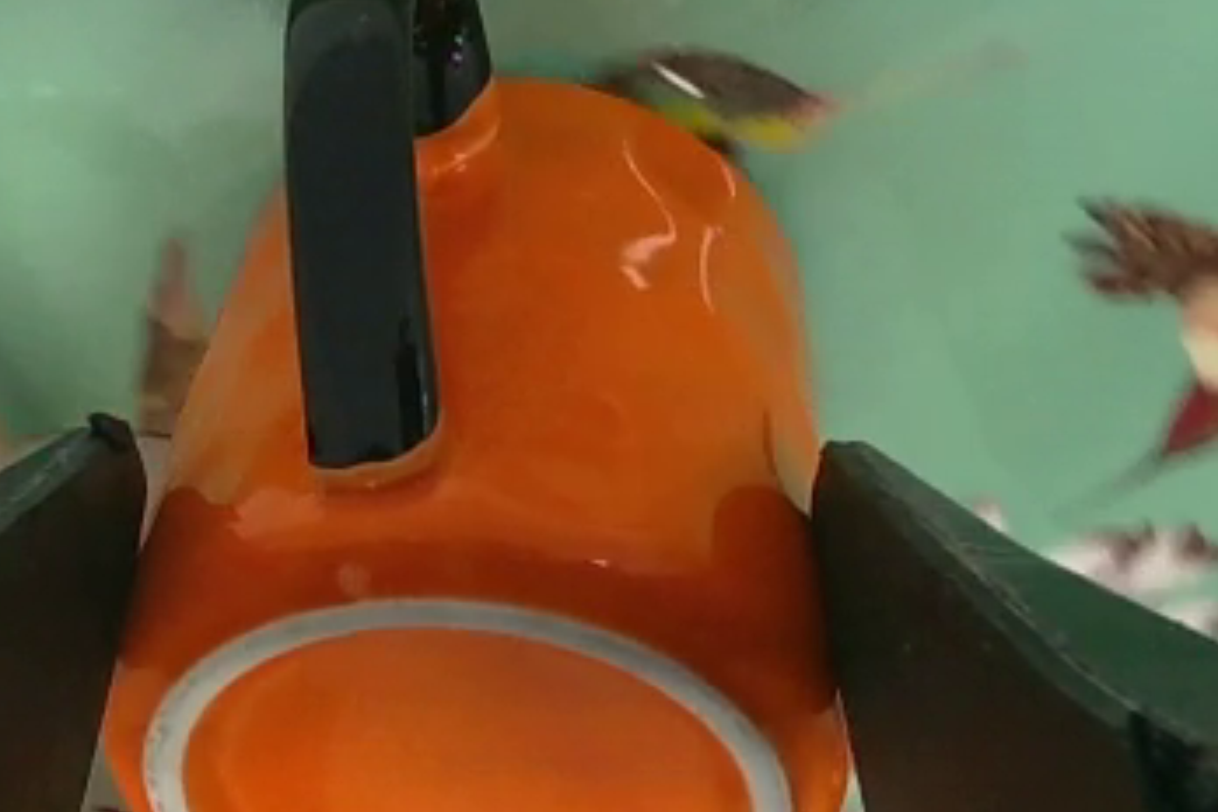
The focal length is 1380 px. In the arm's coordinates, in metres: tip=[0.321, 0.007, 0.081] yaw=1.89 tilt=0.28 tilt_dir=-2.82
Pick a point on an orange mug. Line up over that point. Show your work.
Orange mug: pixel (474, 694)
Spot straight below the gripper: (471, 468)
Offset right in the image ≈ 0.001 m
Offset up in the image ≈ -0.006 m
Image right, in the arm's axes = (cos(yaw), sin(yaw)) = (cos(1.89), sin(1.89)) = (-0.314, 0.949)
Image up, in the arm's axes = (-sin(yaw), cos(yaw)) = (-0.949, -0.314)
Move = offset right × image right + offset up × image up = 0.001 × (-0.314, 0.949) + (-0.006) × (-0.949, -0.314) = (0.005, 0.003) m
Target = tip + move = (0.321, 0.007) + (0.005, 0.003) = (0.326, 0.010) m
Distance to move = √(0.005² + 0.003²) = 0.006 m
Lined up before the move (within 0.02 m)? 0.006 < 0.02, so yes
